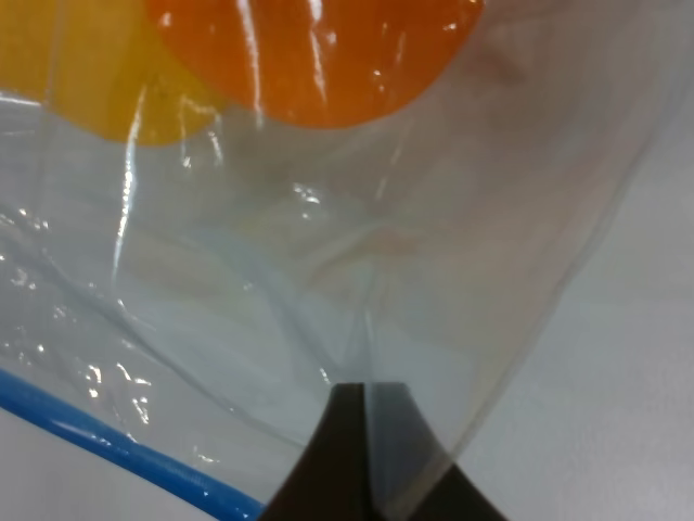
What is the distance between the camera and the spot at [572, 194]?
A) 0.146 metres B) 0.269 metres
A
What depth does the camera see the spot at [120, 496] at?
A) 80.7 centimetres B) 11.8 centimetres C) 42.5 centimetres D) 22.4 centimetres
D
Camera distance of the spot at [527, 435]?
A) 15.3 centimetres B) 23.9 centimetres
A
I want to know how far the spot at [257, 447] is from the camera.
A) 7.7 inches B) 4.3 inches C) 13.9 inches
A
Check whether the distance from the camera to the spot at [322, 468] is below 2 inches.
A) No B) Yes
A
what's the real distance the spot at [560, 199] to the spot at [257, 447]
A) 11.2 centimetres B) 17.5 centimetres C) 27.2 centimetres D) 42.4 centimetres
A
